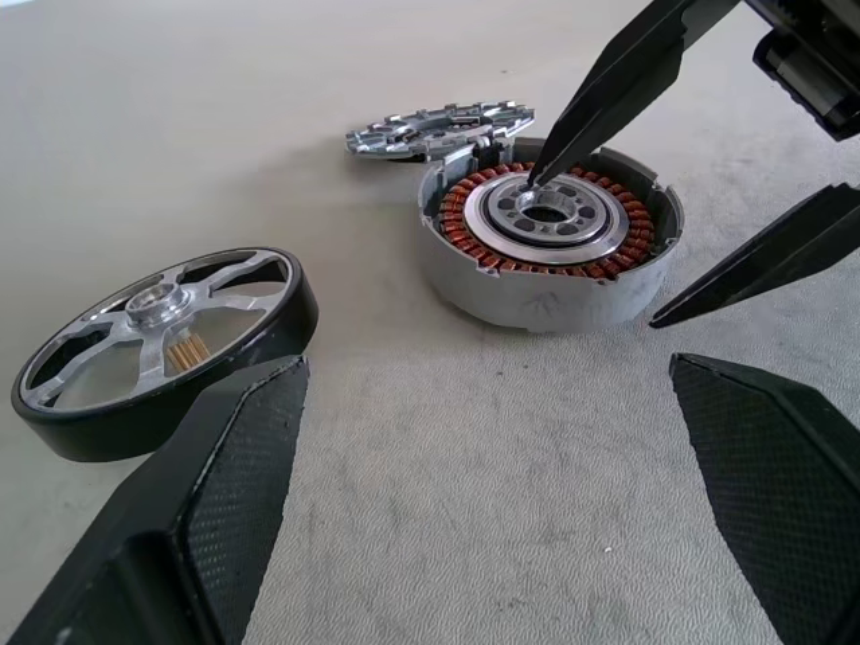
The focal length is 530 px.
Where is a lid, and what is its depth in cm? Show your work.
Location: (427, 135)
Endpoints: (349, 150), (532, 114)
Apparent size = sqrt((532 - 349)^2 + (150 - 114)^2) = 187 px
Real size ≈ 9.0 cm
Depth = focal length * real size / apparent size = 530 * 9.0 / 187 = 25.5 cm
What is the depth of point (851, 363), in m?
0.169
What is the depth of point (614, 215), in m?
0.198
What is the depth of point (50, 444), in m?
0.132
